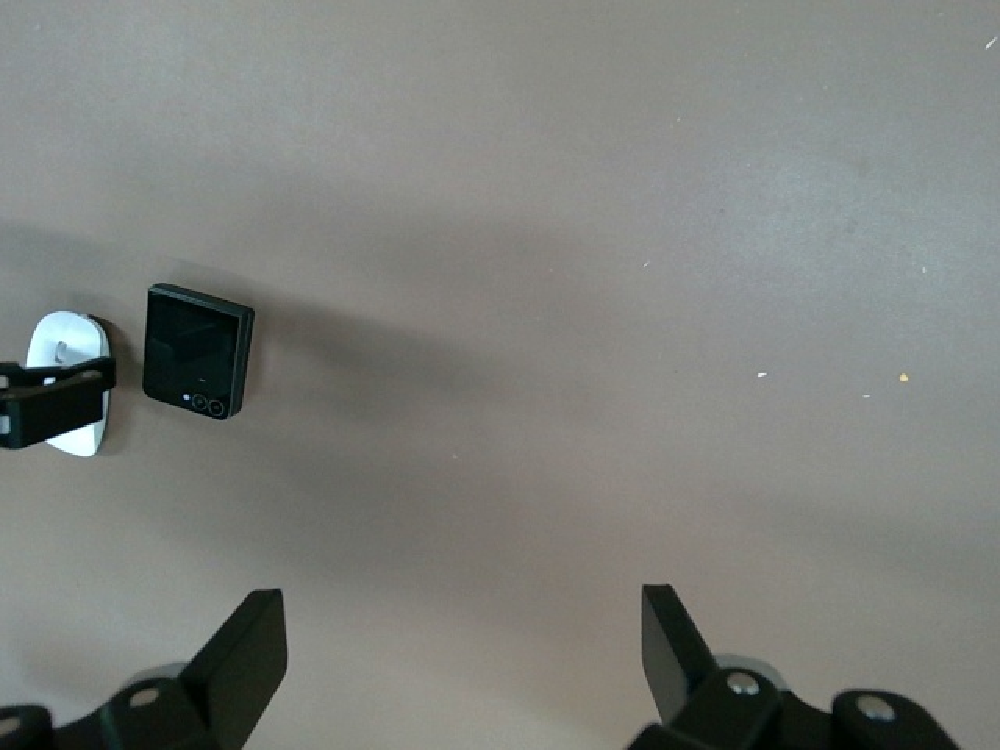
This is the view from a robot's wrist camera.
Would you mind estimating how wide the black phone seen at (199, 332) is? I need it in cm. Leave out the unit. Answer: 7
